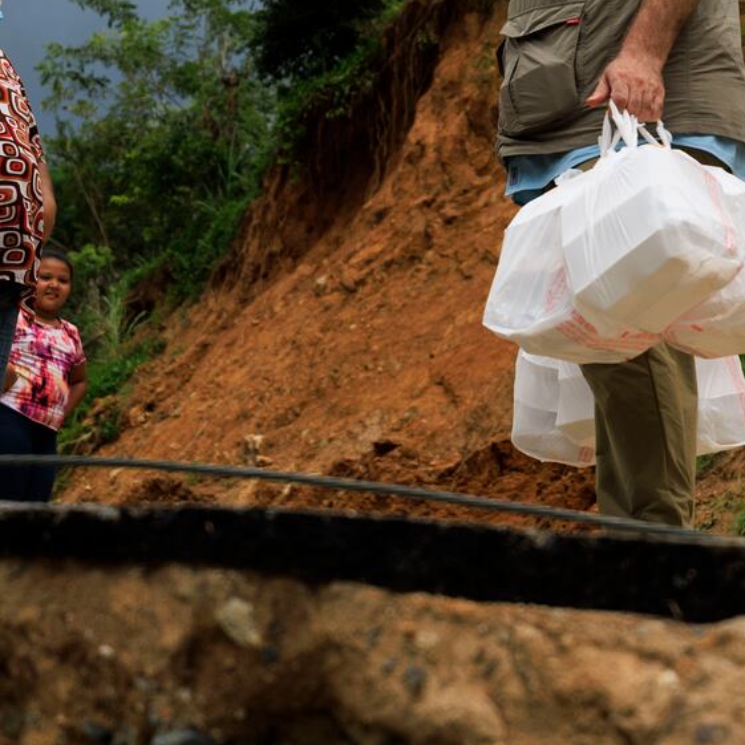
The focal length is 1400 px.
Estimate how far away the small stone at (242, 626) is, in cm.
163.5
